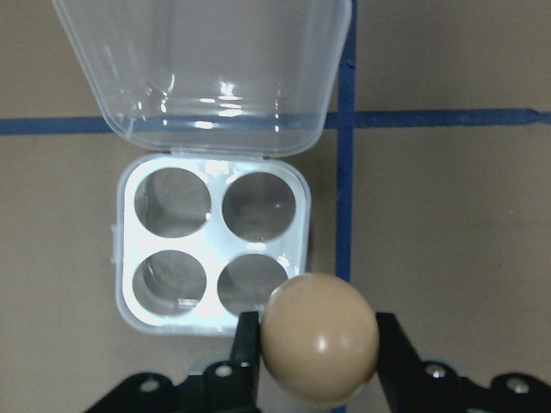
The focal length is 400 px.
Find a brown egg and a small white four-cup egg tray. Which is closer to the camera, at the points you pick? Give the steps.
Brown egg: pixel (318, 329), depth ~ 13.3 cm
Small white four-cup egg tray: pixel (211, 231), depth ~ 22.0 cm
Compare the depths: 13.3 < 22.0
Answer: brown egg
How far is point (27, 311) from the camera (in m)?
0.252
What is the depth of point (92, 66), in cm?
23.3
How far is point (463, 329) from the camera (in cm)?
26.3
